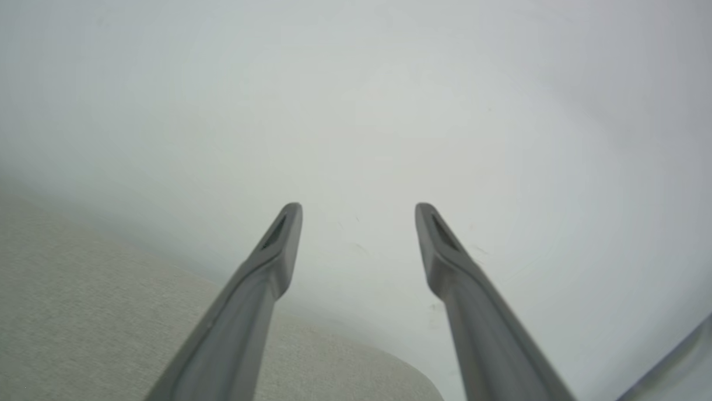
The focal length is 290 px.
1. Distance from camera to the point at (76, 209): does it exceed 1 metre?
No
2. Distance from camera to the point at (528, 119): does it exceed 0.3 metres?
Yes
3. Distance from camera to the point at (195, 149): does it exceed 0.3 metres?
Yes
